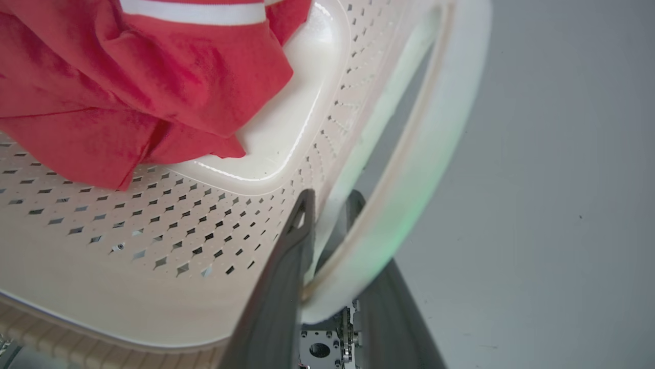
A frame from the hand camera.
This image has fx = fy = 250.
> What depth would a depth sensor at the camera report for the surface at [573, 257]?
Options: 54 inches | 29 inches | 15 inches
15 inches
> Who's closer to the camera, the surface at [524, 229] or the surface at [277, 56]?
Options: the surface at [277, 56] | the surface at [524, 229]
the surface at [277, 56]
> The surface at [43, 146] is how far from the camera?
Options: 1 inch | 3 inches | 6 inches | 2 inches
6 inches
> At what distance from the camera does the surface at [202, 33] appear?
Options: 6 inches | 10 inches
6 inches
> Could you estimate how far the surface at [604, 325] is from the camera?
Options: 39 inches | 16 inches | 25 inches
16 inches
